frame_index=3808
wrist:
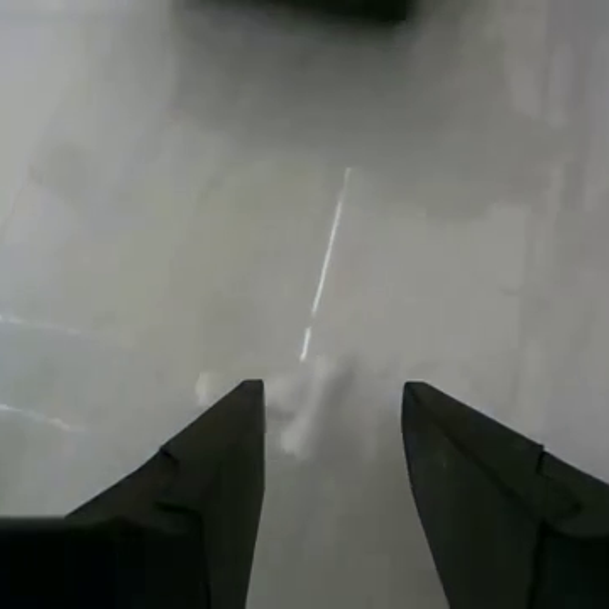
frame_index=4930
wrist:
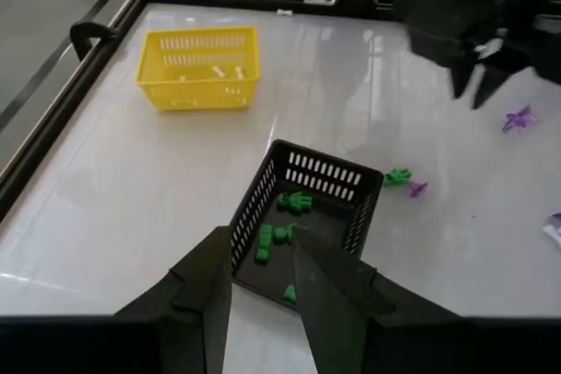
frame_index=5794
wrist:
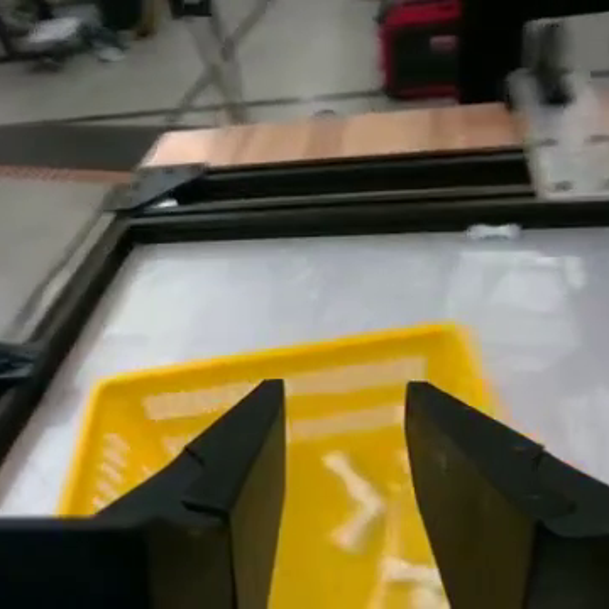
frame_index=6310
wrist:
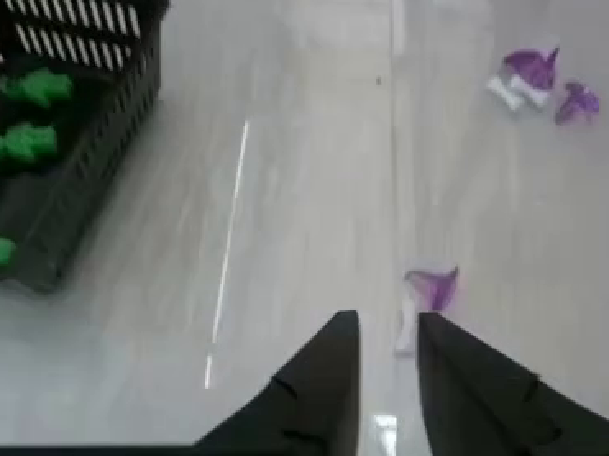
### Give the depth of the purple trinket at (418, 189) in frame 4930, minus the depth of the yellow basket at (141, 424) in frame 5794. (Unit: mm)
142 mm

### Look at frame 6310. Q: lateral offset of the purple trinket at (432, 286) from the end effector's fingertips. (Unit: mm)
31 mm to the right

